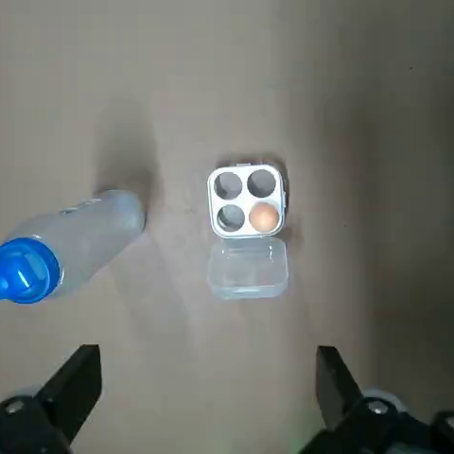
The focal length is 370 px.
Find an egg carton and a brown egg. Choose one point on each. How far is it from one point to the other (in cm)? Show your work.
Egg carton: at (238, 186), depth ≈ 53.0 cm
Brown egg: at (263, 215), depth ≈ 51.1 cm
Offset in the image plane ≈ 5.4 cm
Depth offset = 53.0 - 51.1 = 1.9 cm
Distance = √(offset in the image plane² + depth offset²) = √(5.4² + 1.9²) = 5.7 cm
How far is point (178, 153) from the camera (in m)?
0.54
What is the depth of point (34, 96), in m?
0.54
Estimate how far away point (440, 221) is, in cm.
53.4
